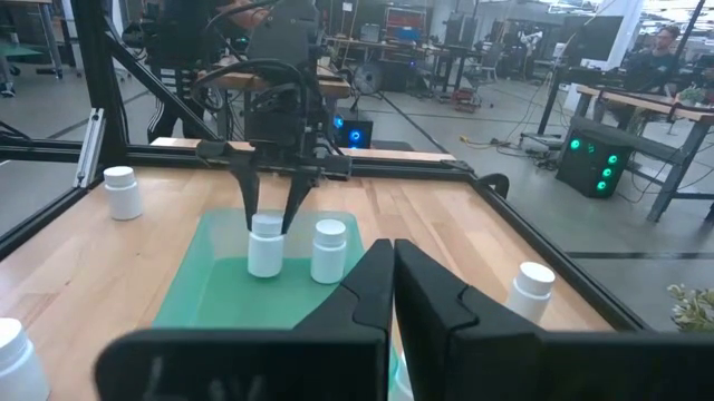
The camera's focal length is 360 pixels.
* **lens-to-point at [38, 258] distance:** 41.8 centimeters
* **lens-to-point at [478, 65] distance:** 469.9 centimeters
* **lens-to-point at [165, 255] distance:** 45.0 centimeters
